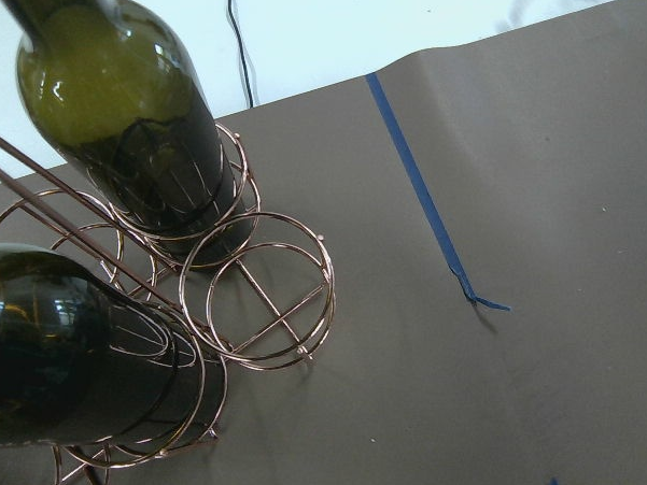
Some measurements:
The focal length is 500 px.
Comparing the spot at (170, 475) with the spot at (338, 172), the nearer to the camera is the spot at (170, 475).
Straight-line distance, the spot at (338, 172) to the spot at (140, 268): 18 centimeters.
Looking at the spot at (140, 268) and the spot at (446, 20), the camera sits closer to the spot at (140, 268).
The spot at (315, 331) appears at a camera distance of 38 centimeters.
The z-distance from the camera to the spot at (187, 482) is 35 centimeters.
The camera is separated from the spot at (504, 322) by 38 centimeters.
